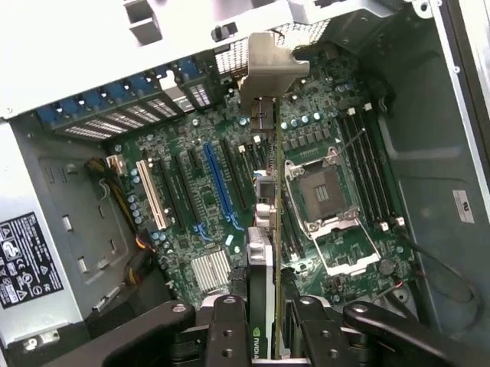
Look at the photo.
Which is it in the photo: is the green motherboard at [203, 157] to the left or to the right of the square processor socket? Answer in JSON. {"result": "left"}
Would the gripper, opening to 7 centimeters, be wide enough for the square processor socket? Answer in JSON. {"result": true}
